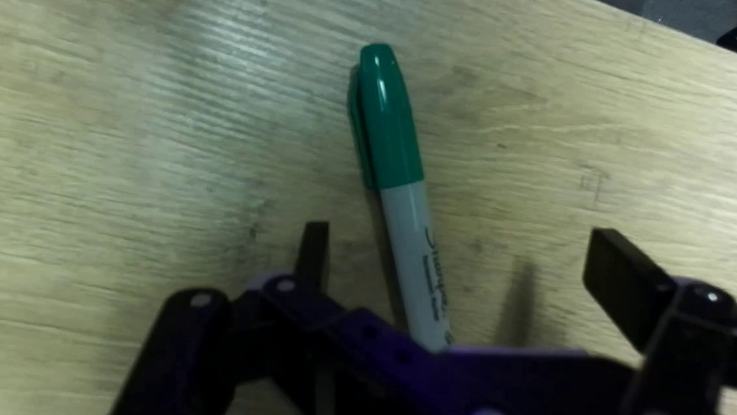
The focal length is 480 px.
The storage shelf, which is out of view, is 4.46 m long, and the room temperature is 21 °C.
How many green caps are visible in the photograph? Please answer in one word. One
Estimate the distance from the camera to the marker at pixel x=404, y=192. Around 173 millimetres
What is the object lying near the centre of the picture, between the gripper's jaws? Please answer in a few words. A Sharpie marker
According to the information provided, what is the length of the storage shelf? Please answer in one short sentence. The storage shelf is 4.46 m long.
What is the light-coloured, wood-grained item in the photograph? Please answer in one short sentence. It is a wooden-looking surface, such as a tabletop.
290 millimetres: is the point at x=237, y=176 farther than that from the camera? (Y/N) N
